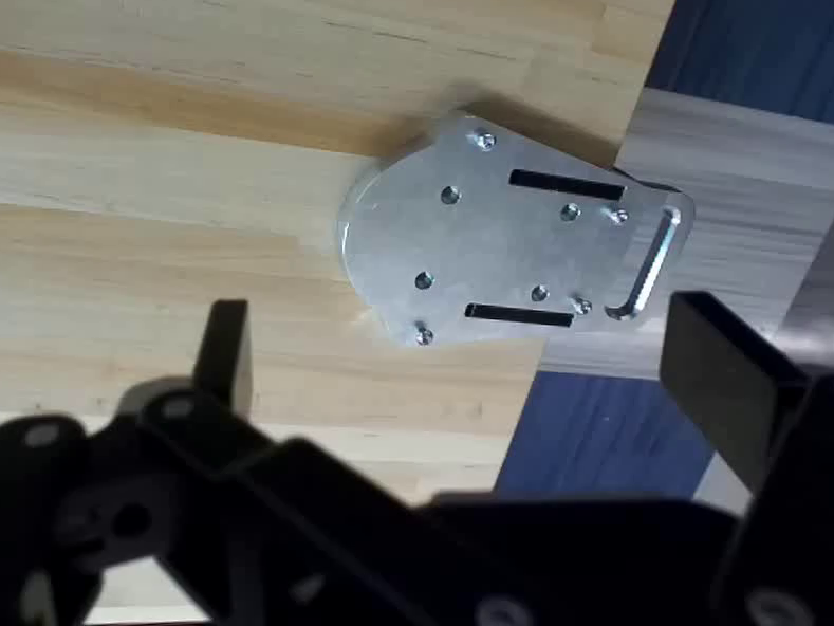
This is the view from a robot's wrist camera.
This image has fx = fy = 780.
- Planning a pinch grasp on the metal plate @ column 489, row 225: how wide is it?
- ~16.5 cm.
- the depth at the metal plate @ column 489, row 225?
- ~58.3 cm.
